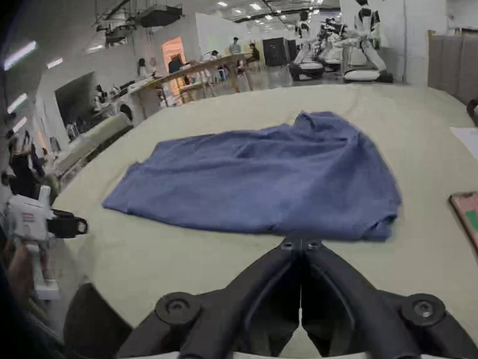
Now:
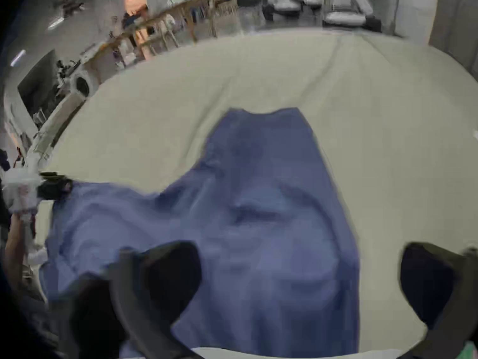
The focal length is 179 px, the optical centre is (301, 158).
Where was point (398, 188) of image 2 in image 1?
[396, 143]
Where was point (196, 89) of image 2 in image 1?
[272, 113]
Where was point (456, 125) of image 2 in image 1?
[433, 123]
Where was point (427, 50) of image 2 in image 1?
[426, 90]
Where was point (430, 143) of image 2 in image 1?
[414, 129]
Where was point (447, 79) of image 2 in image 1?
[433, 103]
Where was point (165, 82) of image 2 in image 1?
[240, 110]
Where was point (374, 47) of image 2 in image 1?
[383, 92]
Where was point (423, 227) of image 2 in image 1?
[412, 155]
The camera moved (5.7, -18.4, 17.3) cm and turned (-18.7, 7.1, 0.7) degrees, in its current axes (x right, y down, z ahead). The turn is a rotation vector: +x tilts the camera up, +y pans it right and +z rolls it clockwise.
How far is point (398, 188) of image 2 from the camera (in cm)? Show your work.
In image 1: (396, 143)
Lens distortion: too large to triangulate
Depth ≈ 17.7 cm
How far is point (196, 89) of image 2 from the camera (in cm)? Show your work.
In image 1: (272, 113)
Lens distortion: too large to triangulate
Depth ≈ 32.8 cm
